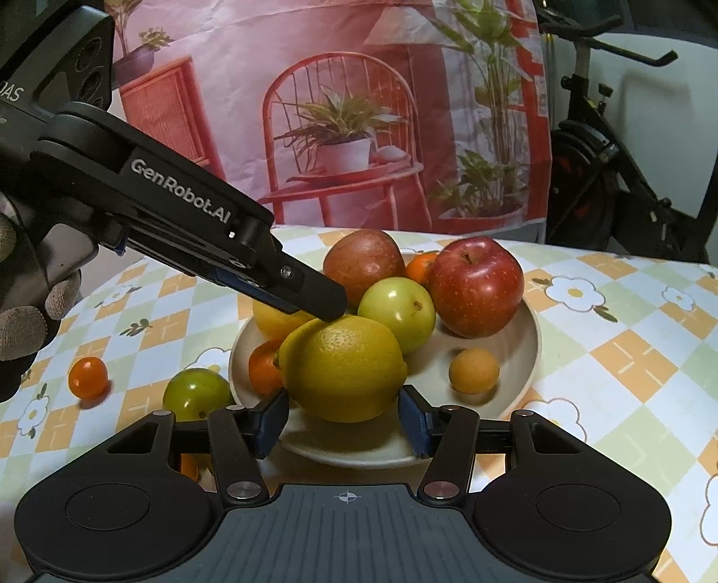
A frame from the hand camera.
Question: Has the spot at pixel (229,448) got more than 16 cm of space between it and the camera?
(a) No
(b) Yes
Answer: (a)

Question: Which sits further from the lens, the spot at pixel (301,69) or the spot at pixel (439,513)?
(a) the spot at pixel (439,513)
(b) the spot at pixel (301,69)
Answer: (b)

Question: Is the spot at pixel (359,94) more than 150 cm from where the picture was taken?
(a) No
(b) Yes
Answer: (a)

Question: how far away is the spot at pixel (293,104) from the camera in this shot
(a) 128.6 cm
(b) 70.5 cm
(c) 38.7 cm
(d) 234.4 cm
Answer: (b)

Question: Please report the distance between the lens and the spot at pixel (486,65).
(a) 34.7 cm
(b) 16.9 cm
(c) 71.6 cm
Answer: (c)

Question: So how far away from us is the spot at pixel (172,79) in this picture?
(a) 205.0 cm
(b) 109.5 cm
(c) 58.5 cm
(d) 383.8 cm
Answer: (c)

